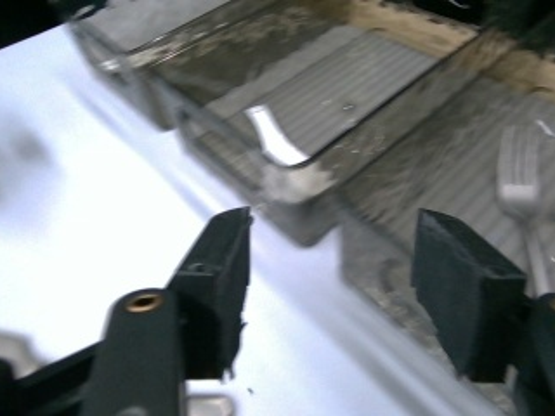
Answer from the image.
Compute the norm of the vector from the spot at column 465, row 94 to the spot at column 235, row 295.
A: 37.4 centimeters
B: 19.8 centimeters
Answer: B: 19.8 centimeters
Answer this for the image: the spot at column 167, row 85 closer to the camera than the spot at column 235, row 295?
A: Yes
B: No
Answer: B: No
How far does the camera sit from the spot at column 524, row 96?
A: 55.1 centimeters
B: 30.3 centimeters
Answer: B: 30.3 centimeters
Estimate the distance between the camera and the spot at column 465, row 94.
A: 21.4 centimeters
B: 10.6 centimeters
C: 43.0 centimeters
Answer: A: 21.4 centimeters
